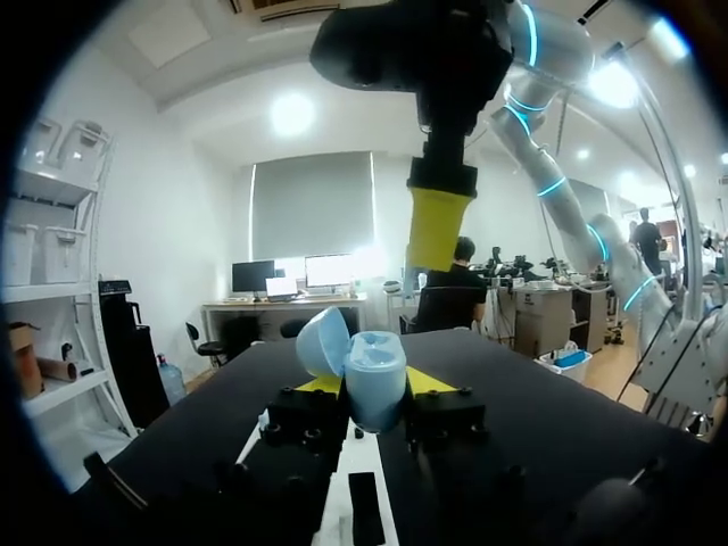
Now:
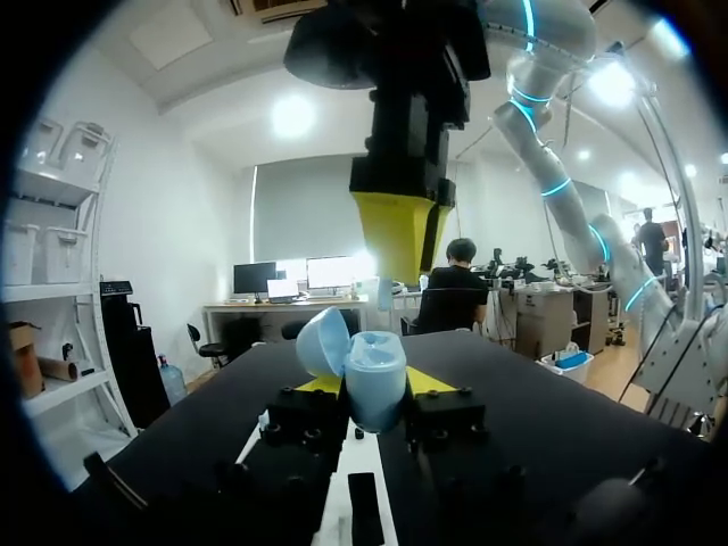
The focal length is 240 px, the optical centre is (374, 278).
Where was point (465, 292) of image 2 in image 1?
[464, 291]
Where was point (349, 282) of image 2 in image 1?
[348, 280]
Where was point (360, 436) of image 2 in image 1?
[359, 435]
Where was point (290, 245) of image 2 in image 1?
[289, 243]
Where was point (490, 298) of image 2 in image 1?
[489, 297]
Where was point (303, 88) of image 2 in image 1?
[304, 86]
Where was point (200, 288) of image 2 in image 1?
[199, 287]
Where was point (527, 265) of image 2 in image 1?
[525, 264]
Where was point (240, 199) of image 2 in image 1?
[239, 198]
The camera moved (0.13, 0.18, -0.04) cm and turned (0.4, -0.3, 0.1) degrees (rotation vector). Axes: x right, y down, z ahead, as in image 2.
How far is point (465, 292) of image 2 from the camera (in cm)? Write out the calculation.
In image 1: (464, 291)
Lens distortion: small
Corrected for the turn = (464, 291) rotated by (-0.4, 0.3, -0.1) degrees = (465, 293)
Shift in y = 293 - 292 = 1 px, too small to triangulate
Depth by eye ≈ 144.7 cm
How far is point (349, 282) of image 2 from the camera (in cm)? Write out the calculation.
In image 1: (348, 280)
Lens distortion: small
Corrected for the turn = (348, 280) rotated by (-0.4, 0.3, -0.1) degrees = (349, 282)
Shift in x = 349 - 349 = 0 px, too small to triangulate
Depth by eye ≈ 242.5 cm
